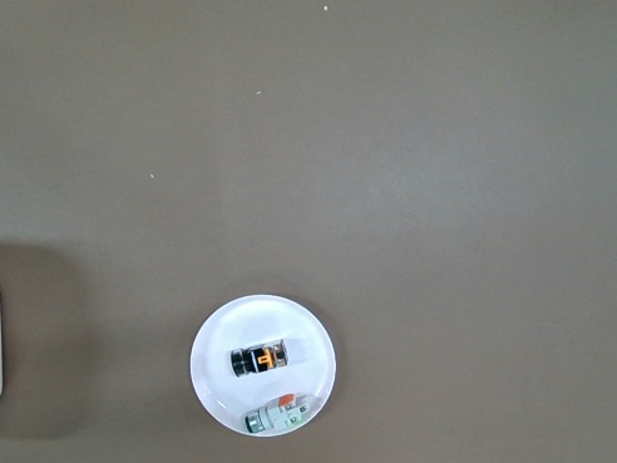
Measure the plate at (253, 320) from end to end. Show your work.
Real span ≈ 18.5 cm
Endpoints: (189, 365), (335, 365)
Span in the image = 335 - 189 = 146 px
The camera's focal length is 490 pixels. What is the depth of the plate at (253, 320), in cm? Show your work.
Depth = focal length · real span / span in the image = 490 · 18.5 / 146 = 62.1 cm
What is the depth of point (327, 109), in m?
0.597
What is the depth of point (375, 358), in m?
0.633
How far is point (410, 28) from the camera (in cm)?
58.7
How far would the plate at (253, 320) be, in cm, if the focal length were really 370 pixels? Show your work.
Depth = focal length · real span / span in the image = 370 · 18.5 / 146 = 46.9 cm
